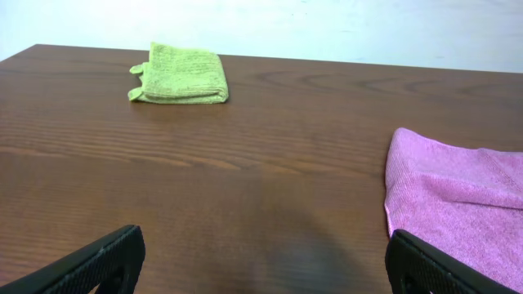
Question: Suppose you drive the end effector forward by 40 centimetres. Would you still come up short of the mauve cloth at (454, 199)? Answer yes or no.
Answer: No.

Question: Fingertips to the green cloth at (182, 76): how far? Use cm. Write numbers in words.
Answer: Thirty-nine centimetres.

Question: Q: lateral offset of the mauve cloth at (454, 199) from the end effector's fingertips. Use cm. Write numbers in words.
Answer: Right by twenty-two centimetres.

